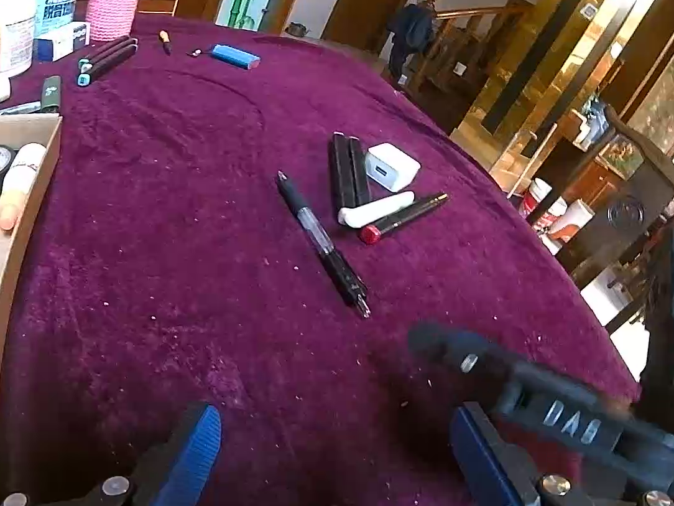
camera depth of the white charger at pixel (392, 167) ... 344 millimetres
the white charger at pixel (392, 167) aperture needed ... 54 millimetres
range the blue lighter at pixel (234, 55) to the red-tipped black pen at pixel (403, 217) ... 369 millimetres
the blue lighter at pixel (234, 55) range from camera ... 444 millimetres
